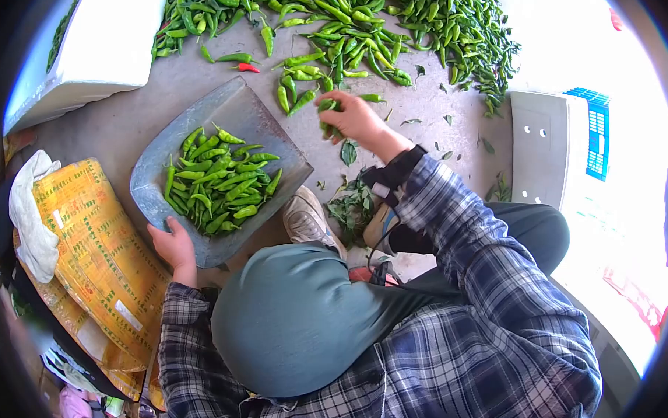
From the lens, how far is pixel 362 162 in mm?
530

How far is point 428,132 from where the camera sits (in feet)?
1.78

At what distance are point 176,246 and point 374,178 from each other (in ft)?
1.20

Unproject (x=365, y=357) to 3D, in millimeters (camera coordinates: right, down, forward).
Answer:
(28, 130, 165)

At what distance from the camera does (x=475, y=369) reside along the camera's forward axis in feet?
0.39

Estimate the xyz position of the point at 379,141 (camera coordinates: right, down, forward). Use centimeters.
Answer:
(6.4, -9.7, 30.8)

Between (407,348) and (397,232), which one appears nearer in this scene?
(407,348)

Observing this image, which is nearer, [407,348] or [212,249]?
[407,348]

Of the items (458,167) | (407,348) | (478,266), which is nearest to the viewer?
(407,348)

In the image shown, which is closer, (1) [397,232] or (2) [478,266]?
(2) [478,266]

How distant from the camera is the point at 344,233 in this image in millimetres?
590

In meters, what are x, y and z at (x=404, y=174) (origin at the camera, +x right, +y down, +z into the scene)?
(0.099, -0.049, 0.305)

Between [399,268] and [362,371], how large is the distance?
586 mm

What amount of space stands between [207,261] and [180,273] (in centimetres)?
9.3

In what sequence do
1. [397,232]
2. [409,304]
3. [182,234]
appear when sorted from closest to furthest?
1. [409,304]
2. [182,234]
3. [397,232]

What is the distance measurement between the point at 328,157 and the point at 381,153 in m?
0.20

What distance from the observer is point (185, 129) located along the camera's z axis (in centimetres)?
36.6

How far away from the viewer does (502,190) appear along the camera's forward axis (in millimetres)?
704

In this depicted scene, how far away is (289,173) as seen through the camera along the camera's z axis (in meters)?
0.49

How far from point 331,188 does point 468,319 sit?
415 mm

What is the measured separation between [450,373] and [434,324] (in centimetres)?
5.7

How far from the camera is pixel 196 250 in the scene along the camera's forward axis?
1.365 ft

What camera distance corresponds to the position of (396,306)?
27.1cm
